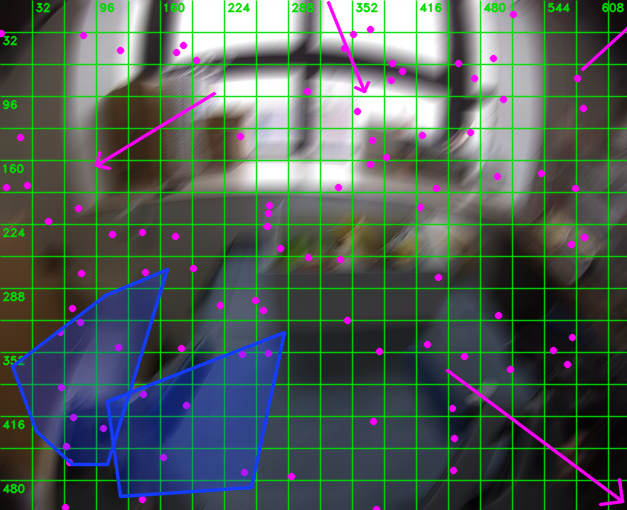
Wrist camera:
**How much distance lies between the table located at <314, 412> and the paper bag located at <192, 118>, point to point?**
0.872 metres

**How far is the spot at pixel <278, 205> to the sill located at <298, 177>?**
0.134 metres

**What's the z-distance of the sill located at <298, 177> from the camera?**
0.638 metres

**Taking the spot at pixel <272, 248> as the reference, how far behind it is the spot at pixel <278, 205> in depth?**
0.206 metres

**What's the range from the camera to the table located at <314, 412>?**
0.262 metres

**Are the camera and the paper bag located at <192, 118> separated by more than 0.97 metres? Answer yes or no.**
no

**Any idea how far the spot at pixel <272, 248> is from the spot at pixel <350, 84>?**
0.957 metres

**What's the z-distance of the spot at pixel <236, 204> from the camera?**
0.559 metres

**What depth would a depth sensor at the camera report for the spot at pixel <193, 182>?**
0.617 metres

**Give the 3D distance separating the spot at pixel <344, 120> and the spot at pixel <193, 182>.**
0.727 metres

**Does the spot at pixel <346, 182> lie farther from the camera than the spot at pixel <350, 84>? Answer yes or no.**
no

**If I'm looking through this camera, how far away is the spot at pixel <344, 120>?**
0.930 metres

